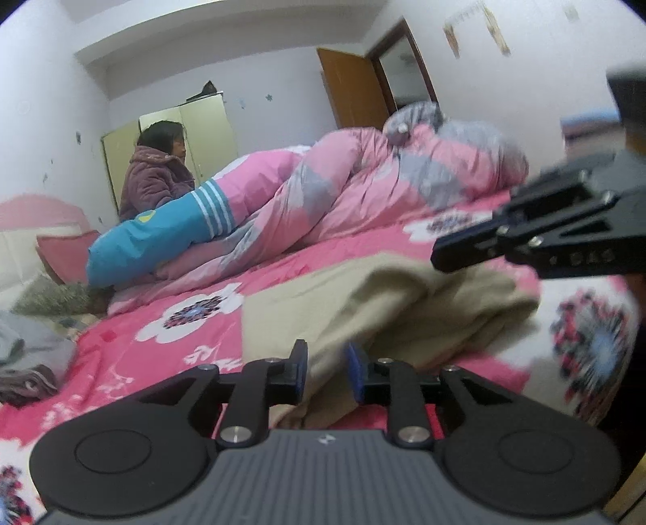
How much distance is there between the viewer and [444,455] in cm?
5.0

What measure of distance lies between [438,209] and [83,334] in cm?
101.7

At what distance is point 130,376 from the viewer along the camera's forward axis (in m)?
0.327

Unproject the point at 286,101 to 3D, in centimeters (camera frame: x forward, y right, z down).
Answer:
(262.3, -38.6, -173.6)

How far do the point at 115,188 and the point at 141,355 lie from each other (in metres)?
2.224

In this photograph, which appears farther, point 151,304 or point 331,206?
point 331,206

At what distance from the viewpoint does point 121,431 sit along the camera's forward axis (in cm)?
5.0

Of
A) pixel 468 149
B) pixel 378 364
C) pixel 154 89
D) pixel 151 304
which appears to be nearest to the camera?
pixel 378 364

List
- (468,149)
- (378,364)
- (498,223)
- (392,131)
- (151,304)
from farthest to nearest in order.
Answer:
1. (392,131)
2. (468,149)
3. (151,304)
4. (498,223)
5. (378,364)

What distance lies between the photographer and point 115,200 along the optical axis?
1.930 meters

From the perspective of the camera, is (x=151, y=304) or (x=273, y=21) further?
(x=273, y=21)

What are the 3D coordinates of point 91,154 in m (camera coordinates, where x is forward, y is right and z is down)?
(1.609, -1.760, -0.912)

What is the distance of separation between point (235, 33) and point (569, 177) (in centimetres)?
341.1

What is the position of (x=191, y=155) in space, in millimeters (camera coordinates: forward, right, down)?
(2113, -1076, -969)

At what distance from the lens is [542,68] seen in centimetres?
110.8

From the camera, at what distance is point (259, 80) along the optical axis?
8.173ft

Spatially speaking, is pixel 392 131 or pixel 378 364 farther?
pixel 392 131

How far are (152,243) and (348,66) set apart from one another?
2.791 metres

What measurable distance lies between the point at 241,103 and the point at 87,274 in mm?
2515

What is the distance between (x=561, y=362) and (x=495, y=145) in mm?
954

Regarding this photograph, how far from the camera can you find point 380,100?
9.243 feet

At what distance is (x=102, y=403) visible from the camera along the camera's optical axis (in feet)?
0.847

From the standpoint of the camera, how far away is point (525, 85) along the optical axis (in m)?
1.301
